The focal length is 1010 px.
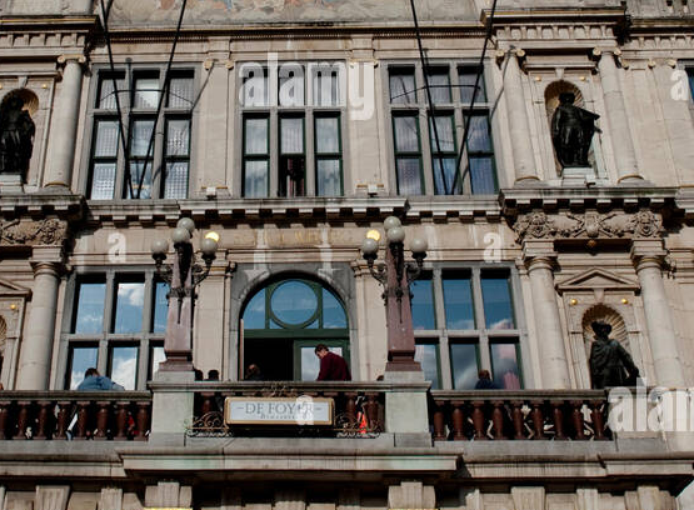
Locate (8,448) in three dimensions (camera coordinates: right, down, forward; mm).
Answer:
(-5696, 3213, 17235)

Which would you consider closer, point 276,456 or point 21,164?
point 276,456

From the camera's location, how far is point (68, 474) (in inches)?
673

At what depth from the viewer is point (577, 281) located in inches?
885

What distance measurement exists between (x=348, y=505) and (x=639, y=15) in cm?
1580

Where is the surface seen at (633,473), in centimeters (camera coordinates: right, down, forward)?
(472, 356, 1746)

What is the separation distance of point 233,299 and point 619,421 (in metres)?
8.38

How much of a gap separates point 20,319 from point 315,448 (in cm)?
835

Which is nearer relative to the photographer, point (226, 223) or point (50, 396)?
point (50, 396)

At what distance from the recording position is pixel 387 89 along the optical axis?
82.7 ft

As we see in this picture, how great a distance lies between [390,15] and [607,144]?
6.39 meters

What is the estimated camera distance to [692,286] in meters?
23.0

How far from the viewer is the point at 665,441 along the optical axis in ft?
65.2

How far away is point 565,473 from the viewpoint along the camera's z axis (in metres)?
17.5

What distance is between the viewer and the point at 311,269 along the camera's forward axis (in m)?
22.4

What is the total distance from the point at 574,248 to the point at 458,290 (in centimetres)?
273

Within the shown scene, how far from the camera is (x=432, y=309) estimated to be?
22.6m

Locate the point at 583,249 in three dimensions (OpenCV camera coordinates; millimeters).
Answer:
(5209, -163, 22736)

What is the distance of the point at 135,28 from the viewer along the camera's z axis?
25489mm

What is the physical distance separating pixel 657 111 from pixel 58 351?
15335mm

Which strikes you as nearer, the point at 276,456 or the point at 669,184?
the point at 276,456
